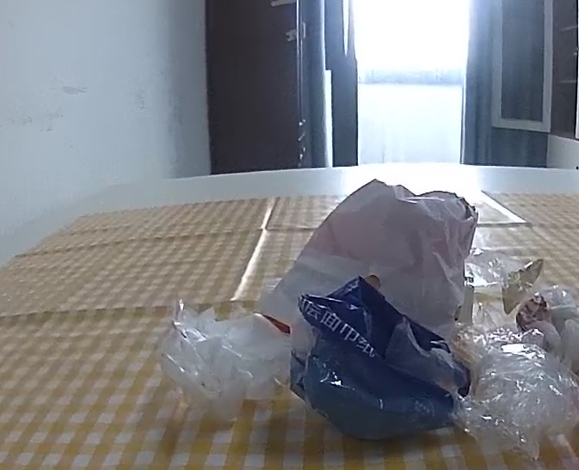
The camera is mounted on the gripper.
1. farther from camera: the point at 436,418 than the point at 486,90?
no
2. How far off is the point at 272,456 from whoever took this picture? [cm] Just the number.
26.9
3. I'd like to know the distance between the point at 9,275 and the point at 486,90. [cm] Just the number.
327.0
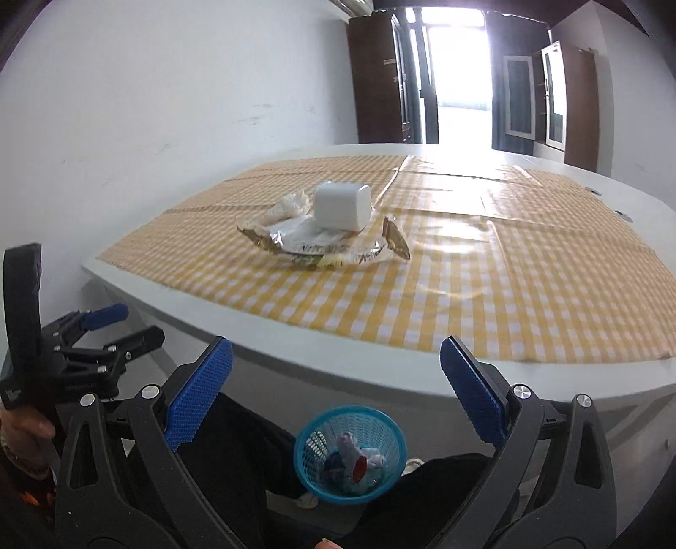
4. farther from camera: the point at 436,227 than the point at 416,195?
no
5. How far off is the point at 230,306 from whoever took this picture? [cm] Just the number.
23.7
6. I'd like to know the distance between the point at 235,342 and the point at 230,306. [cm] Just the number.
5.0
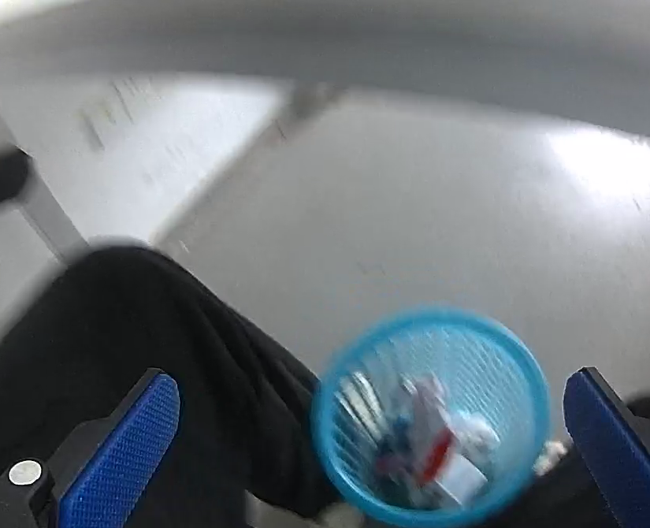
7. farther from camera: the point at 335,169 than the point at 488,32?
yes
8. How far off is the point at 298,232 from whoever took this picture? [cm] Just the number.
109.5
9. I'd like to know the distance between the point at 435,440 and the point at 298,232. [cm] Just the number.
62.9
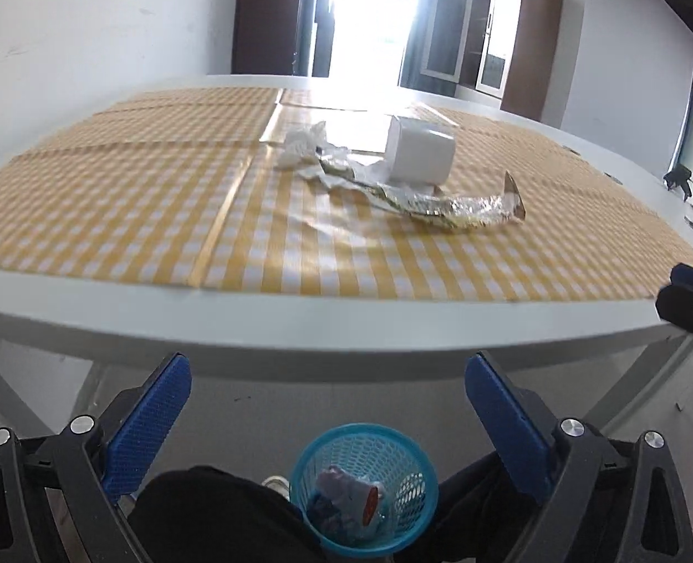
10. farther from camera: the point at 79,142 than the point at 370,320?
yes
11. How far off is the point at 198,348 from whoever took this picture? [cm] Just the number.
14.8
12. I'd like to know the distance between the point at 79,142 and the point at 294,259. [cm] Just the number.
43.7
